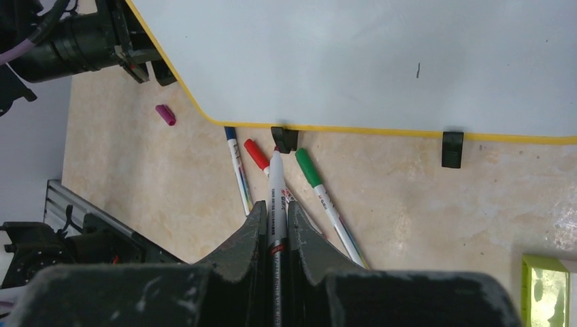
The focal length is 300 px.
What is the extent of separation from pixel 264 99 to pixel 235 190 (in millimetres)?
130

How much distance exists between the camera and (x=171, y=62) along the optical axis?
0.994 ft

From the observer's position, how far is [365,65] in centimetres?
20.7

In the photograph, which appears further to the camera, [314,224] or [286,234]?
[314,224]

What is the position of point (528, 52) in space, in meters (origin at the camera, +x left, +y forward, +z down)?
(-0.127, 0.154, -0.060)

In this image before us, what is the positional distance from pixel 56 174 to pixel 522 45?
33.75 inches

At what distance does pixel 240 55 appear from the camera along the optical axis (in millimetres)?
253

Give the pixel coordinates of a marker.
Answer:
(275, 184)

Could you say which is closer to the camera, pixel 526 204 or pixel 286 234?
pixel 286 234

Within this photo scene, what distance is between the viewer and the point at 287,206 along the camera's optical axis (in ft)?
0.41

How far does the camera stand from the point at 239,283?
4.1cm

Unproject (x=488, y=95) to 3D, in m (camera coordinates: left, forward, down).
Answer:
(-0.122, 0.178, -0.043)

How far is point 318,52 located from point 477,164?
0.490 ft

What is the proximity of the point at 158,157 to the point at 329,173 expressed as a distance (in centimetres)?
28.6

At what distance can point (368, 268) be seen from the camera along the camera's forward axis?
0.27 metres

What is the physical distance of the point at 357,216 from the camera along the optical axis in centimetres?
27.6

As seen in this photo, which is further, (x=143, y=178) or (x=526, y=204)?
(x=143, y=178)

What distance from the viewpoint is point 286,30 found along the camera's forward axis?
21.5 centimetres
